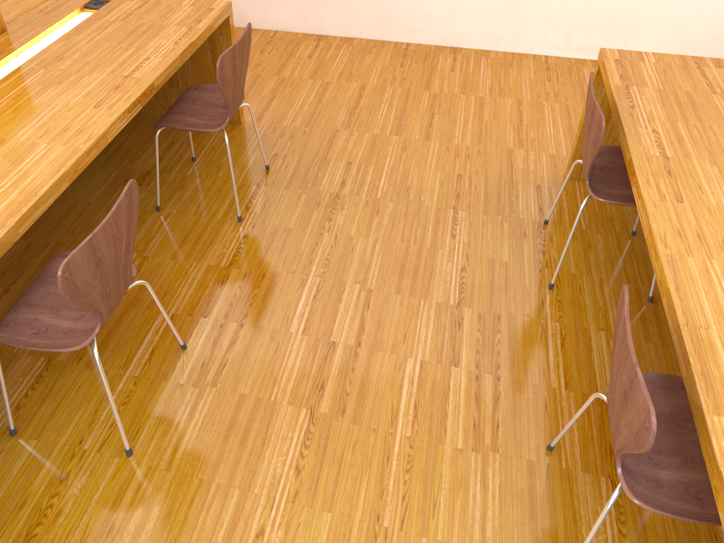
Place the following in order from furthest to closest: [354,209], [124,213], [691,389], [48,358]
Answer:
[354,209] → [48,358] → [124,213] → [691,389]

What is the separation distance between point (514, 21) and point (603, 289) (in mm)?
2248

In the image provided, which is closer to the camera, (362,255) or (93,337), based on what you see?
(93,337)

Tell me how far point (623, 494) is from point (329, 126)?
2.22m

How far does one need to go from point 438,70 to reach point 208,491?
290 centimetres

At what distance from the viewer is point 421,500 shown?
5.61 feet

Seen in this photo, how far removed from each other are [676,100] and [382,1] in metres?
2.30

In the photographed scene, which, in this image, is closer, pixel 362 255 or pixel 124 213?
pixel 124 213

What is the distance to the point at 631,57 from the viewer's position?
2.50 m

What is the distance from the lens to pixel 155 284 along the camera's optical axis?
232cm

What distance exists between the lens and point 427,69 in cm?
380

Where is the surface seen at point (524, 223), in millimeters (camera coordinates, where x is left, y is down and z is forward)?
(-689, -203, 2661)

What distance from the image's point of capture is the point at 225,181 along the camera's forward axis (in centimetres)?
284

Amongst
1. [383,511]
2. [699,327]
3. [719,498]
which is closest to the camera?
[719,498]

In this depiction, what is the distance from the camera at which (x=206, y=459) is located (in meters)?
1.79

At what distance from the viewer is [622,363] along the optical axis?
1.26 meters

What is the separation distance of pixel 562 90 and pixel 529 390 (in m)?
2.26

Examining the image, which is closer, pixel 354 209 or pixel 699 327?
pixel 699 327

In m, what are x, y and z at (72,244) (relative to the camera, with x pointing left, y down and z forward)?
(1.15, -0.11, 2.49)

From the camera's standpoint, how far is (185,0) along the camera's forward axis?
286 cm

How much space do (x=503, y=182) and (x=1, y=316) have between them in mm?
2114

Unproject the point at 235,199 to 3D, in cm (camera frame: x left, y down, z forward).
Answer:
(52, -29, 257)

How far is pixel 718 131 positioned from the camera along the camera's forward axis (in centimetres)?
206
